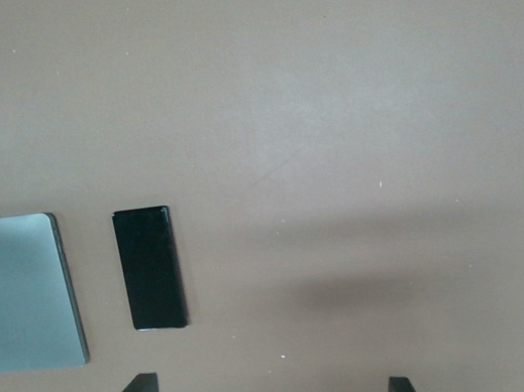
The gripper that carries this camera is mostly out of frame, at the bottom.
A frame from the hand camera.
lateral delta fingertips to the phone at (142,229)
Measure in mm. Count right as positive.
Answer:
-186
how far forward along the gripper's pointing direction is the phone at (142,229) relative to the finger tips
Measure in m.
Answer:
0.331
